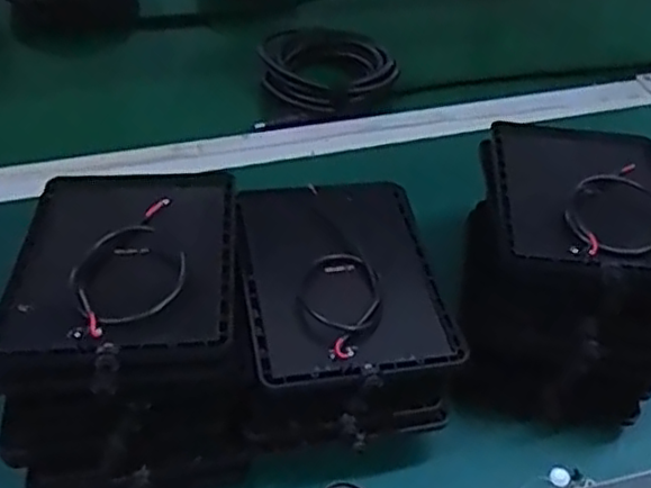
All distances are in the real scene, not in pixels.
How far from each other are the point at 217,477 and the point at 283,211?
0.557 feet

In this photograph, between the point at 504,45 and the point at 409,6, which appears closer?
the point at 409,6

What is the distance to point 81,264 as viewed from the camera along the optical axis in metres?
0.41

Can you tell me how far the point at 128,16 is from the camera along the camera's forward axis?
0.82m

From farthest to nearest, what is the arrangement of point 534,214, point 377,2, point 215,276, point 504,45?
point 504,45
point 377,2
point 534,214
point 215,276

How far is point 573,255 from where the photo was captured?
0.41 metres

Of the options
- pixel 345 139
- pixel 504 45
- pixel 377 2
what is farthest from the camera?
pixel 504 45

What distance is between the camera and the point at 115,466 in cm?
40.7

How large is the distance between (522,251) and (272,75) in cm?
36.7

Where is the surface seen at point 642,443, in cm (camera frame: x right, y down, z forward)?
(20.8, 13.1, 46.7)

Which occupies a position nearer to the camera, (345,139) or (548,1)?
(345,139)

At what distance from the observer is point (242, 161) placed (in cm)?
64.5

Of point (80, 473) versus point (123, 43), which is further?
point (123, 43)

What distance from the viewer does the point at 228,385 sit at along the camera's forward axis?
15.38 inches

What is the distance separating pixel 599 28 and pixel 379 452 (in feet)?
3.35

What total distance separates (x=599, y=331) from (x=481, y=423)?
0.10 meters

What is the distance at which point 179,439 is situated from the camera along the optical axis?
40.8 cm

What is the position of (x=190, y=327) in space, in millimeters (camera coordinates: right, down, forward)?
(-67, 42, 373)

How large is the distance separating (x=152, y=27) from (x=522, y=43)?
0.61 metres

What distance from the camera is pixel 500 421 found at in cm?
46.7

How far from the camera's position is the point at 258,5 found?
35.06 inches

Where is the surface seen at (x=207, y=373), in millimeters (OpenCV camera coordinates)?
(-60, 67, 382)

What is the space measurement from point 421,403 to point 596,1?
38.98 inches
